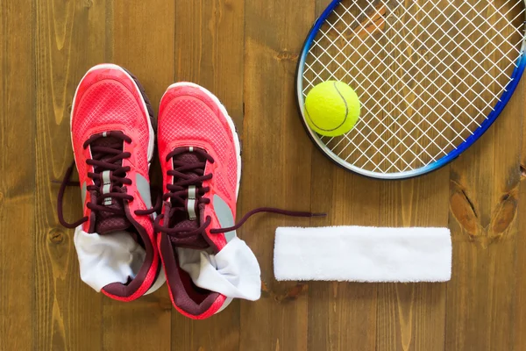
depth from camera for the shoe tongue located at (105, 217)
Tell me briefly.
Approximately 28.7 inches.
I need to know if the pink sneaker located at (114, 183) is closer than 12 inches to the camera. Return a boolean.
false
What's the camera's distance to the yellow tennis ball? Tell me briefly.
Looks like 27.1 inches.
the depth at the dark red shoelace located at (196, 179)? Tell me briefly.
Depth: 29.1 inches.
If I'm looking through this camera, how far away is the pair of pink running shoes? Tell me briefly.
Looks like 29.1 inches.
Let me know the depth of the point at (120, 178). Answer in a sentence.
It's 29.1 inches away.
